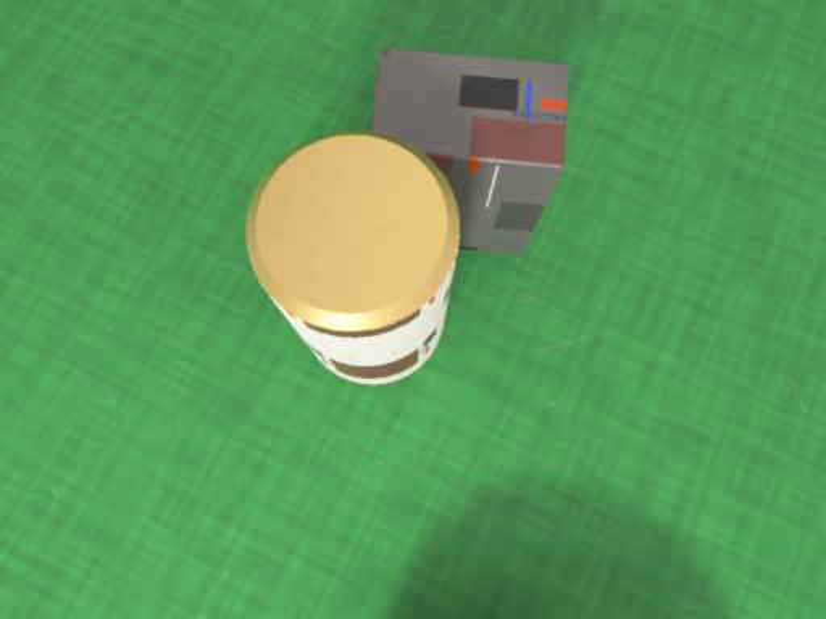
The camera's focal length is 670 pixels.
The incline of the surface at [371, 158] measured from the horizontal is 0 degrees.
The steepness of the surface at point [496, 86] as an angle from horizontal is 0 degrees.
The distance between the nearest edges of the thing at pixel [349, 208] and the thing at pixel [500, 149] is 0.5 cm.
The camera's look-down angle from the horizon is 76 degrees.
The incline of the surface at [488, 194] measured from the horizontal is 90 degrees.
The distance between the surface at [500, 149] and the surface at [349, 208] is 6.7 cm.
